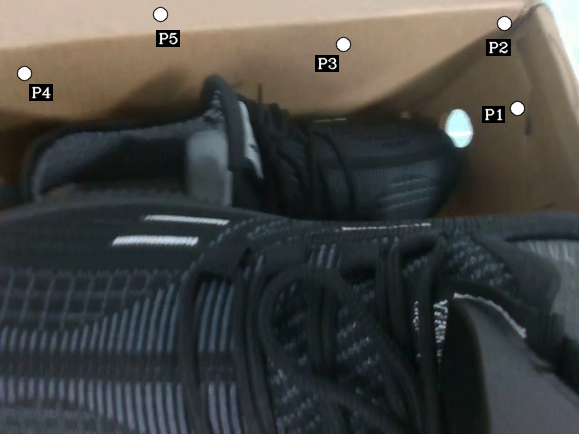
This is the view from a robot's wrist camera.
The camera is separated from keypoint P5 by 22 centimeters.
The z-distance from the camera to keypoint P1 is 28 centimeters.
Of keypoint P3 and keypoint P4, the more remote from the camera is keypoint P3.
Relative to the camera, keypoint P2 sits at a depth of 27 centimeters.
